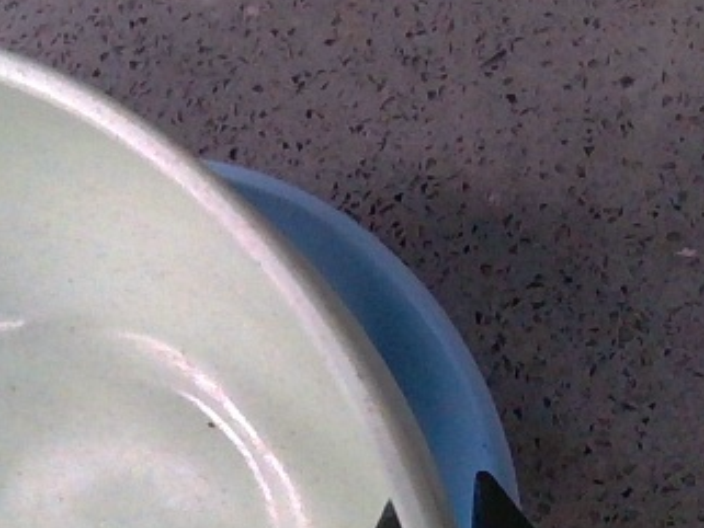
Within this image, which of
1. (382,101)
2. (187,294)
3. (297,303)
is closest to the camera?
(297,303)

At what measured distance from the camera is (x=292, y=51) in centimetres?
22.1

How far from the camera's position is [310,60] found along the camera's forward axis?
0.718ft

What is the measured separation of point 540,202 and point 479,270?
21 mm

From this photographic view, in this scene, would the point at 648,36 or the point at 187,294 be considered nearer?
the point at 187,294

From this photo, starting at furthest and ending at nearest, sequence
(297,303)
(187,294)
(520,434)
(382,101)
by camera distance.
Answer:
(382,101)
(520,434)
(187,294)
(297,303)

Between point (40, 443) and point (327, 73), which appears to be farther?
point (327, 73)

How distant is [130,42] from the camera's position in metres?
0.23

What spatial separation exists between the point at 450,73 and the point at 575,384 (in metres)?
0.08

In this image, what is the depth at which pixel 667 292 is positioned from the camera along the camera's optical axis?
0.613ft

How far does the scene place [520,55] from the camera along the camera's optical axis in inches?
8.13

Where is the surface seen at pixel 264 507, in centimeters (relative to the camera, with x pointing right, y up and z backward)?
(-1.3, -3.7, -13.0)

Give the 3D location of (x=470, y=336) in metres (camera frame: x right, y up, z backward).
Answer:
(0.026, -0.016, -0.194)

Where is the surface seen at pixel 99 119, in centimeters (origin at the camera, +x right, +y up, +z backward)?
(-2.2, 1.3, -7.8)

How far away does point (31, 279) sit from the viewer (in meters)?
0.13

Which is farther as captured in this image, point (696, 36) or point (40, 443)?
point (696, 36)

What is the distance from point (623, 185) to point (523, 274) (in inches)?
1.17

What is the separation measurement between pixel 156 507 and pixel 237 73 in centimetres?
12.3

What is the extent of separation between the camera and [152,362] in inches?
5.22

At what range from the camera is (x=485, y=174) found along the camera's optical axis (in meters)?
0.20

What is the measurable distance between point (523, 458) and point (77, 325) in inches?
3.93

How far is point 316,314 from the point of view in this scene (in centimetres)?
7.5

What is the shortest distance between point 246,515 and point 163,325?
32 millimetres
